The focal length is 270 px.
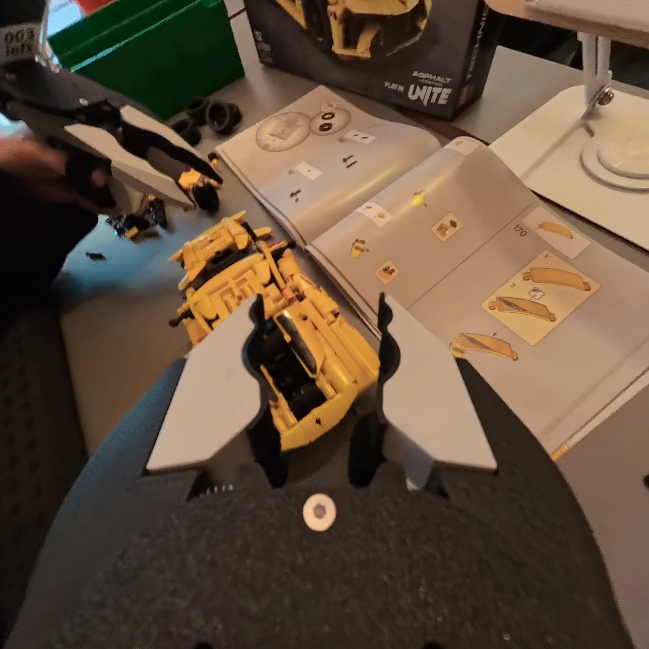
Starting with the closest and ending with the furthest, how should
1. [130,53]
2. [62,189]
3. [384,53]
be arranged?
[62,189]
[384,53]
[130,53]

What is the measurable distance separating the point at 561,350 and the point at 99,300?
0.477 m

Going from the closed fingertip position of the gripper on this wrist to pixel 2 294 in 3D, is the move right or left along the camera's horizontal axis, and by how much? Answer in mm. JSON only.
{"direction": "left", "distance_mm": 347}

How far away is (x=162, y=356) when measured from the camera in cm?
28.2

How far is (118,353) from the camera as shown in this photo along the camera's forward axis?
0.294 meters

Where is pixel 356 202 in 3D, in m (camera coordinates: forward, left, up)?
(0.292, -0.034, 0.131)

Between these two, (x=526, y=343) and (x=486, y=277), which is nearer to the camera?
(x=526, y=343)

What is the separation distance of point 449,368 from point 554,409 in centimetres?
17.3

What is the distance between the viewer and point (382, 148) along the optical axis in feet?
1.023

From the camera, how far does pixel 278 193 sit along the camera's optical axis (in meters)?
0.330

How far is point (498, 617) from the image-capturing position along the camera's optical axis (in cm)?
3.8

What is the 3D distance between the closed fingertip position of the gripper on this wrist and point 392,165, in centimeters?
22.8

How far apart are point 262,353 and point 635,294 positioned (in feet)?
0.961

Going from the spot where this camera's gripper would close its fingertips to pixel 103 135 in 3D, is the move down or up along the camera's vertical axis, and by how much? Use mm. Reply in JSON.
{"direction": "up", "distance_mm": 143}

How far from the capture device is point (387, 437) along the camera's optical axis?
0.070 meters

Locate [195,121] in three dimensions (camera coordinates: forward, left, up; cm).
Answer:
(44.5, 21.0, 33.1)

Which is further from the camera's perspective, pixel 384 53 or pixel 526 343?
pixel 384 53

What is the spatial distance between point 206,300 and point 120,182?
0.464ft

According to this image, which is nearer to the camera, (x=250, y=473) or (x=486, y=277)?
(x=250, y=473)

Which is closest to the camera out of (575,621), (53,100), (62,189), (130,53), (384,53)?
(575,621)

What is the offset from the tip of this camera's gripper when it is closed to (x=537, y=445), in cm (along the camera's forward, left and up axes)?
(-8.7, -5.1, -4.4)

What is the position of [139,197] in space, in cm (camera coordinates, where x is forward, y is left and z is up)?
(24.9, 16.9, 11.6)

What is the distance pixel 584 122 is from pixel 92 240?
0.618m

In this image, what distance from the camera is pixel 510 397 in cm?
20.5

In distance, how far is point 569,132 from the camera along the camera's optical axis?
28.9 cm

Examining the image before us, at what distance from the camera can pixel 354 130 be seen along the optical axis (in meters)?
0.359

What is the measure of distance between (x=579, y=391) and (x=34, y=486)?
43.8cm
